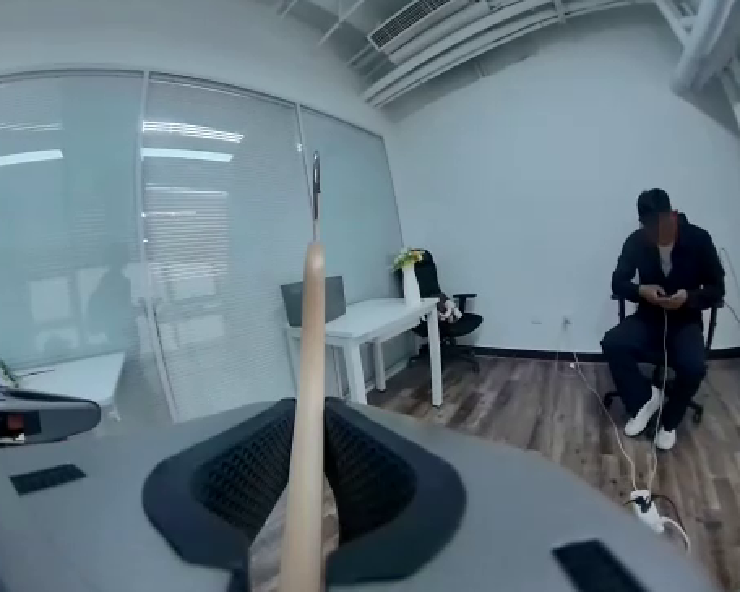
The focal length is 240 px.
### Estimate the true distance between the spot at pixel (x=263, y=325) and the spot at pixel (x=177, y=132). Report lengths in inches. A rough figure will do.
About 49 inches.

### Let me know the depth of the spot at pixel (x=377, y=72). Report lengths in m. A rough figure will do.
About 2.17 metres.

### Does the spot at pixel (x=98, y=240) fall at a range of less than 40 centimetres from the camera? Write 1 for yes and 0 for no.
0

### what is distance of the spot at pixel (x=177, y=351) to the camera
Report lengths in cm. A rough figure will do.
About 97 centimetres.

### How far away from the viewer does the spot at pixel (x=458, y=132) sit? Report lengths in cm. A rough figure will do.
About 216 centimetres.

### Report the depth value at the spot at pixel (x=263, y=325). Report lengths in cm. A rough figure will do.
About 135 centimetres.

